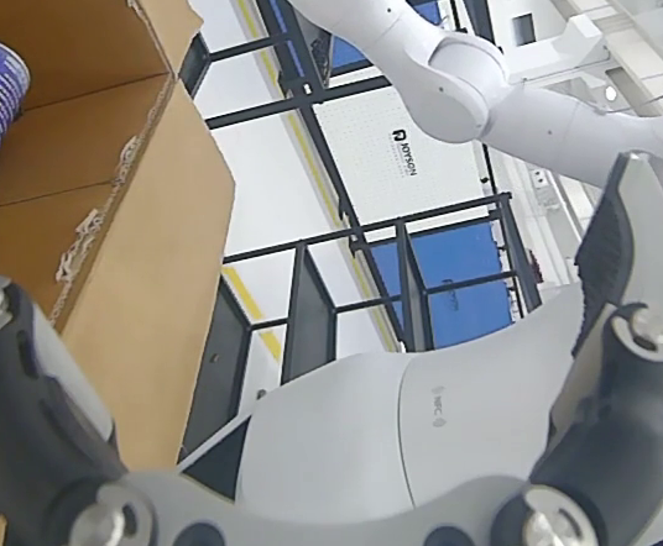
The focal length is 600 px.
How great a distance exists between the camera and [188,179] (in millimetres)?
462

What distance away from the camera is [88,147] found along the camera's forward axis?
1.370ft

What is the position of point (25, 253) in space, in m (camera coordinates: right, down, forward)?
(-0.178, -0.010, 0.347)

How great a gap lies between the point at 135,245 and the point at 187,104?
0.544 ft

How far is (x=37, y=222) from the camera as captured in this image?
367 mm

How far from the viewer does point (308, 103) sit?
3.766 ft

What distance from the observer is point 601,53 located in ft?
18.119

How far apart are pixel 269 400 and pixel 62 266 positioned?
41.7 centimetres

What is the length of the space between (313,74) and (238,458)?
70.3cm

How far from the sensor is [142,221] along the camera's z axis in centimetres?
38.5

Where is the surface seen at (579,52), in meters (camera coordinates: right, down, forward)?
(2.479, -2.144, 5.560)

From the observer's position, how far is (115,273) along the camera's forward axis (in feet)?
1.139

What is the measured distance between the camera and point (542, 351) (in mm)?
550

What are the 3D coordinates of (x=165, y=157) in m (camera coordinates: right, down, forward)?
(-0.123, -0.083, 0.429)

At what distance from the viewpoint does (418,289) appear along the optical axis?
1935mm

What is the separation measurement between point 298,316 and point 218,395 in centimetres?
42.5

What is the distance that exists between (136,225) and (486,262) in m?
3.015
